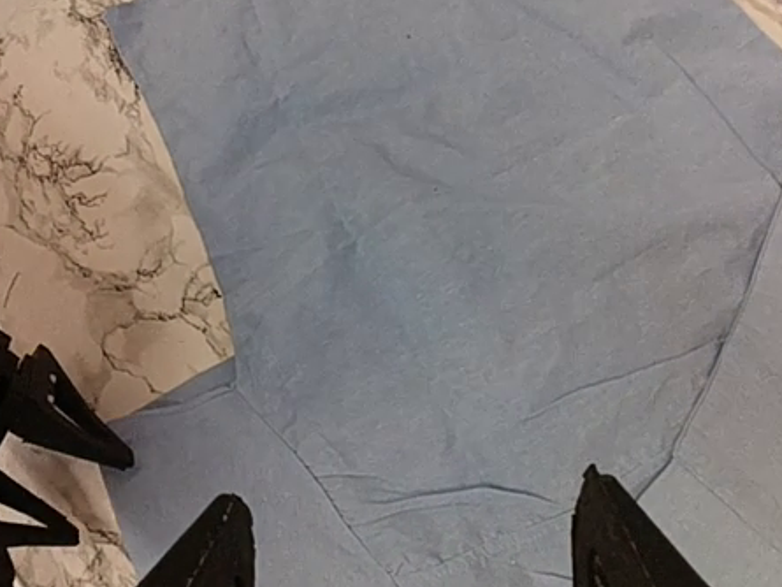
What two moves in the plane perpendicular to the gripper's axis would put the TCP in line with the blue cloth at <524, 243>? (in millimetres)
right by 77 millimetres, down by 82 millimetres
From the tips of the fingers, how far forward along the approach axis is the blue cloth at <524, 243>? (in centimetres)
25.2 centimetres
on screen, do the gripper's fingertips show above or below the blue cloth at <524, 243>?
below
